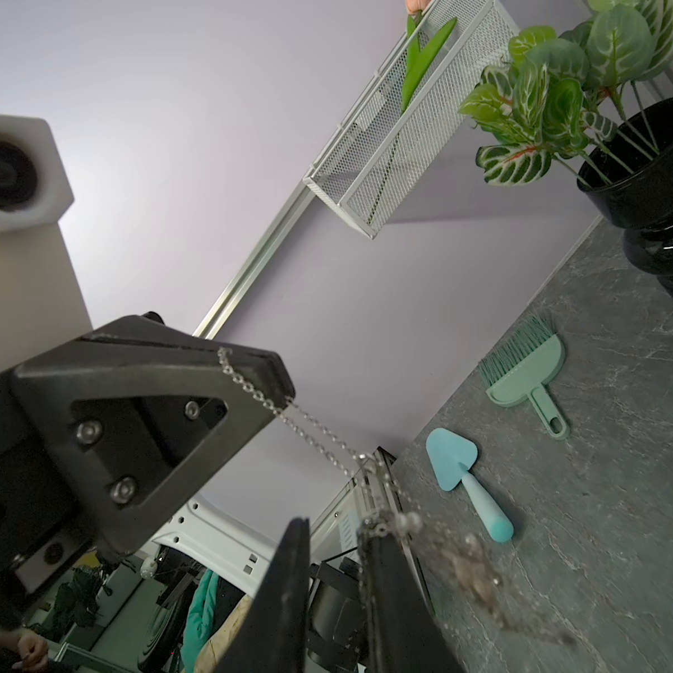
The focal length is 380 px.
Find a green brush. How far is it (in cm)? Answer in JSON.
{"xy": [523, 365], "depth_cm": 52.0}
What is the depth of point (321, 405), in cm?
66.8
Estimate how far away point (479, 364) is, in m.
0.603
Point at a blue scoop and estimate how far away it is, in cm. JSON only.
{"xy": [452, 452], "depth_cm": 53.3}
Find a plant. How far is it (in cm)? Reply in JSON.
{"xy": [534, 101], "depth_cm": 31.0}
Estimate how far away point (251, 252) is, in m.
0.565
